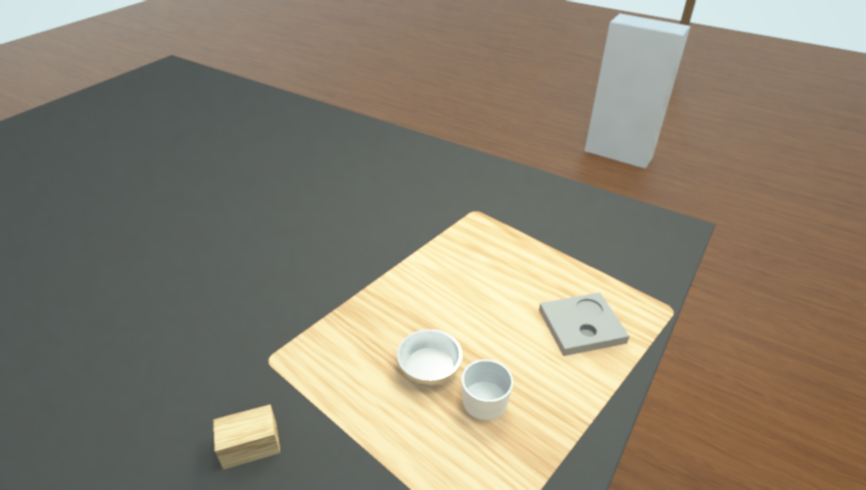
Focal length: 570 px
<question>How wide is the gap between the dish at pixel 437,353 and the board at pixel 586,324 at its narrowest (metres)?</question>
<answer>0.125 meters</answer>
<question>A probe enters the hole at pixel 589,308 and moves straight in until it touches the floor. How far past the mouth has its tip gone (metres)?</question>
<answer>0.004 meters</answer>
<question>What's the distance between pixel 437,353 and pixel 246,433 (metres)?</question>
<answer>0.236 meters</answer>
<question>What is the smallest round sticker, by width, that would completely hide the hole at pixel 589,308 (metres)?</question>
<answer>0.034 meters</answer>
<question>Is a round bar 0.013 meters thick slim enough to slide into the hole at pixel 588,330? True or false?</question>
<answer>true</answer>
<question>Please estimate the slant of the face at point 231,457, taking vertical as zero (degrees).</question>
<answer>0 degrees</answer>
